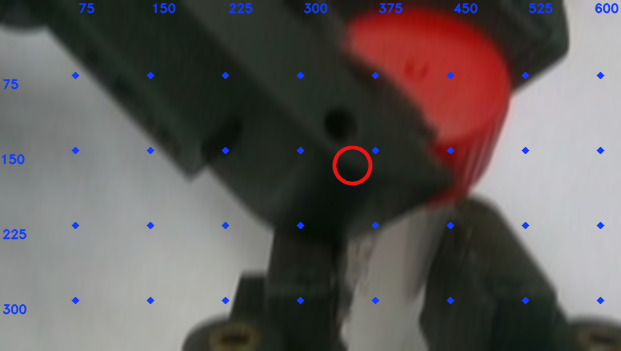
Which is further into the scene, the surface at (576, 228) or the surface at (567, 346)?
The surface at (576, 228).
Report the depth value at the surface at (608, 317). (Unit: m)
Around 0.212 meters.
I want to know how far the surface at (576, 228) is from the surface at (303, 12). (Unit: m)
Around 0.172 meters.
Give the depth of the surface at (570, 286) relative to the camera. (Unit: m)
Around 0.220 meters.
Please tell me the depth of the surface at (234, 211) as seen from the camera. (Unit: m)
Around 0.241 meters.
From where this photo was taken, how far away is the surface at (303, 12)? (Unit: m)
Around 0.105 meters.
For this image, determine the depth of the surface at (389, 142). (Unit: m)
Around 0.092 meters.
